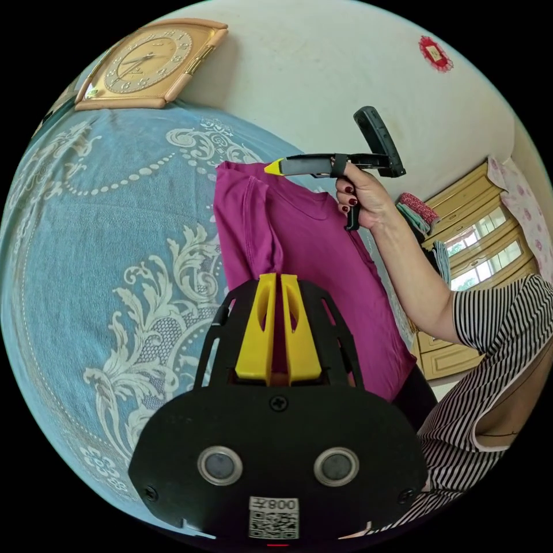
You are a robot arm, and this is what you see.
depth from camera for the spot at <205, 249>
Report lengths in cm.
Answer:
21.5 centimetres
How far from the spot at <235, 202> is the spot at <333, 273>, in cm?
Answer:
28.1 centimetres
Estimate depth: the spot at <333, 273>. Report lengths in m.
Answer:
0.397 metres
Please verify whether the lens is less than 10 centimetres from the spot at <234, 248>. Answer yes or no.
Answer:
No
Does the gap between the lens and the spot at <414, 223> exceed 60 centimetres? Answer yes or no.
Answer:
Yes
